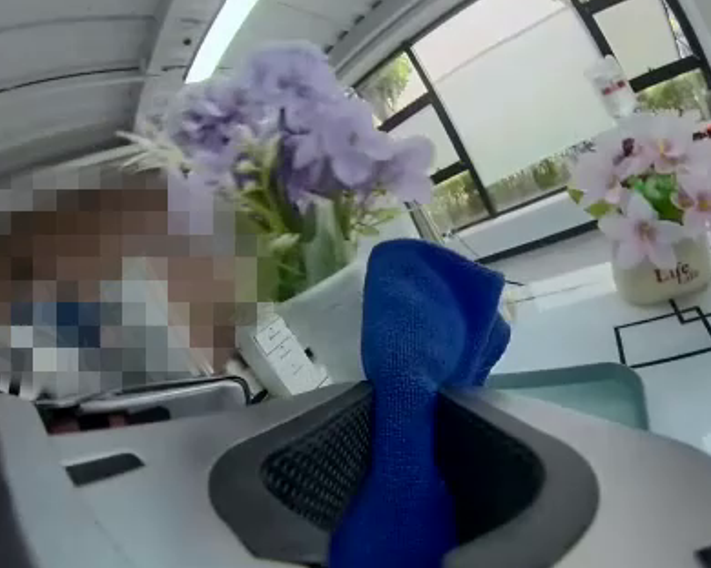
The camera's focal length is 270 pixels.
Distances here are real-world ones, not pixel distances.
Between point (467, 8) and point (522, 135), what's the distance? Round it. roughly 1.5 m
Let me know whether point (562, 343) is farther from the camera than 0.1 m. yes
With the cloth at (412, 395) as zero, what's the depth of point (482, 11)? Round it. roughly 1.7 m
